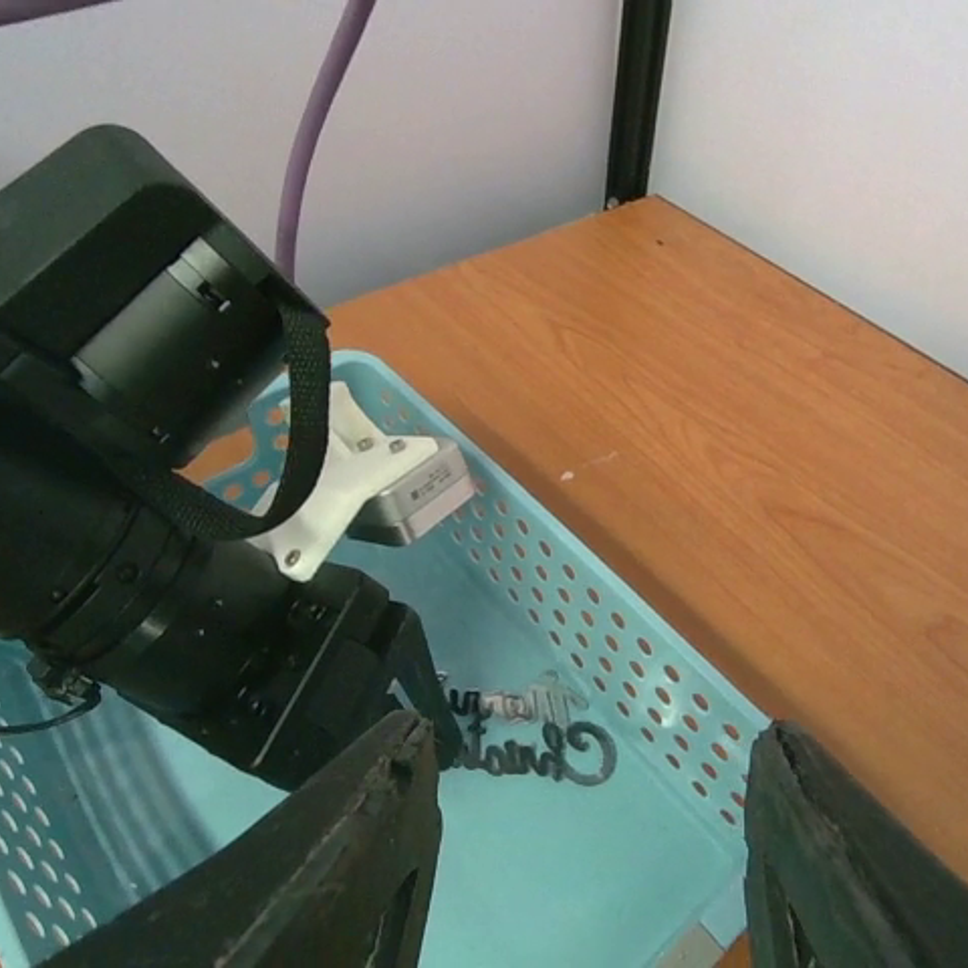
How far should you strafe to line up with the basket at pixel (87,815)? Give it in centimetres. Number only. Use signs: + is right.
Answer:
-19.8
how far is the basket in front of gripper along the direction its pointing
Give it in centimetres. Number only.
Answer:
13.4
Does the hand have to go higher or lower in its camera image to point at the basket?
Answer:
down
